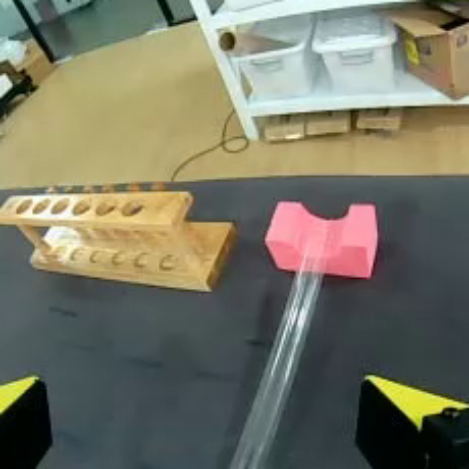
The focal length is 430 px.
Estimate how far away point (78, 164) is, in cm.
232.5
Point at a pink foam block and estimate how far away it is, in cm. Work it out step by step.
Location: (347, 255)
Edge pixels: (266, 238), (376, 241)
Apparent span = √((376 − 266)² + (241 − 238)²) = 110 px
True span ≈ 8.4 cm
Depth = focal length × true span ÷ apparent span = 430 × 8.4 ÷ 110 = 32.8 cm
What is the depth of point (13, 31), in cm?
394.1
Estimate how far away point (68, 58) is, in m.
3.991
